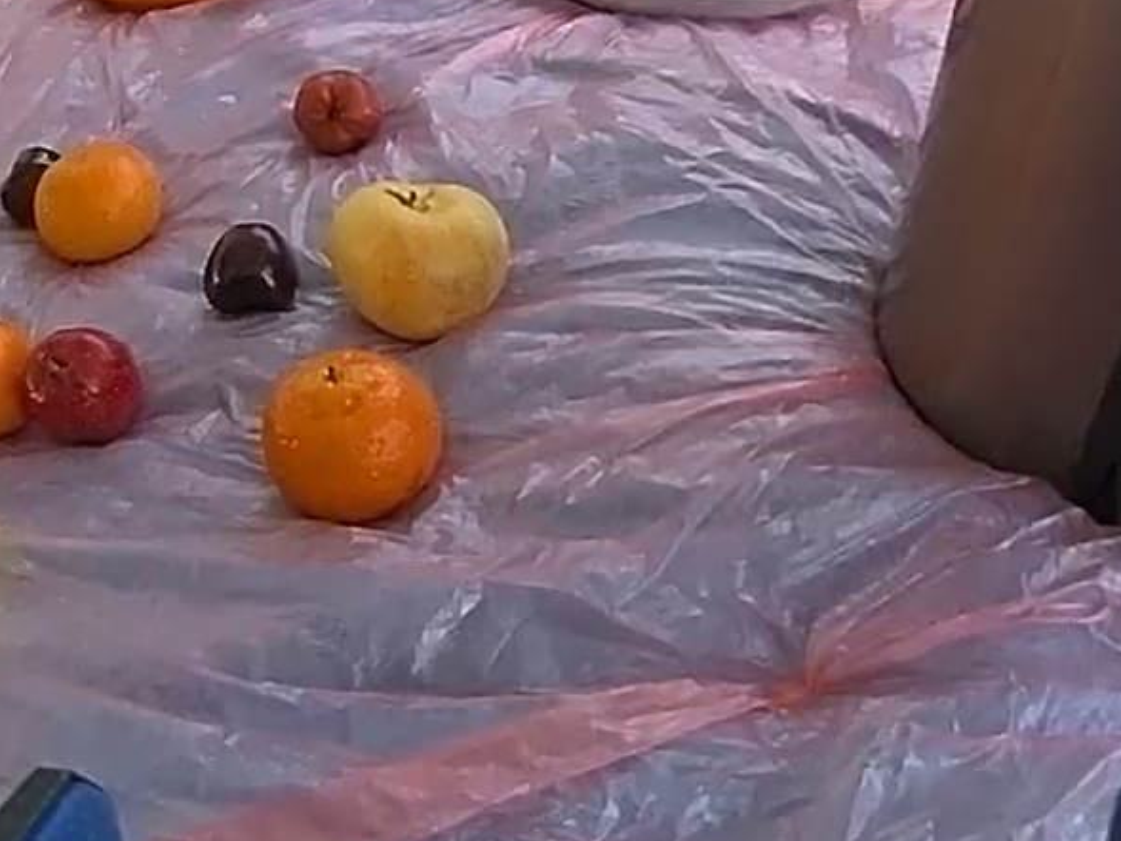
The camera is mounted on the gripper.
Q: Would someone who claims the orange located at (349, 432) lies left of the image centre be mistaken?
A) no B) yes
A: A)
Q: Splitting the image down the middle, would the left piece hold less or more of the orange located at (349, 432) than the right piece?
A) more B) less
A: A)
